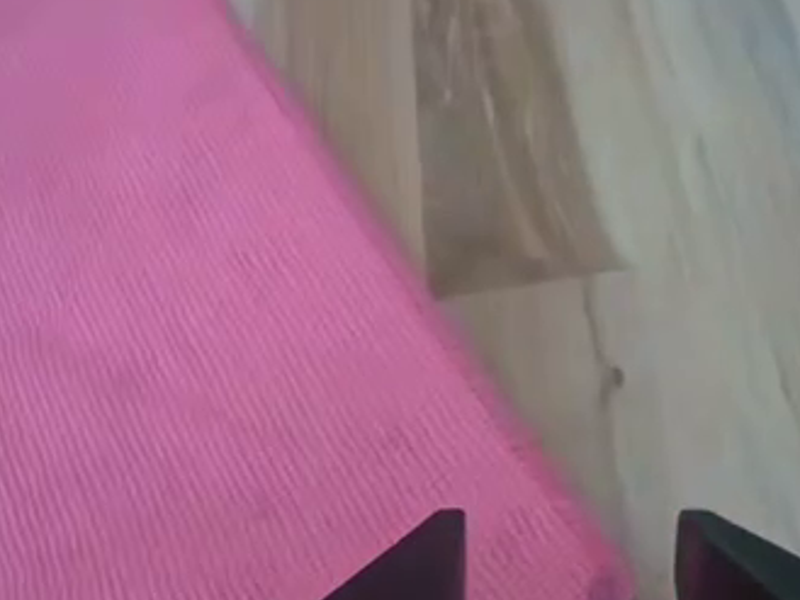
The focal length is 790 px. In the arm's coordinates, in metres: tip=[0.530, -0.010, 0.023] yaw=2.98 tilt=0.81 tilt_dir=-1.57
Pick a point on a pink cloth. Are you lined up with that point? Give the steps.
Pink cloth: at (108, 399)
Spot straight below the gripper: (587, 587)
Offset right in the picture ≈ -0.101 m
Offset up in the picture ≈ 0.043 m
Picture right, in the arm's axes = (cos(yaw), sin(yaw)) = (cos(2.98), sin(2.98)) = (-0.987, 0.161)
Picture up, in the arm's axes = (-sin(yaw), cos(yaw)) = (-0.161, -0.987)
Move = offset right × picture right + offset up × picture up = -0.101 × (-0.987, 0.161) + 0.043 × (-0.161, -0.987) = (0.093, -0.059) m
New position = tip + move = (0.530, -0.010) + (0.093, -0.059) = (0.623, -0.069) m
Distance to move = √(0.093² + (-0.059)²) = 0.110 m
Lined up (within 0.02 m)? 0.110 ≥ 0.02, so no
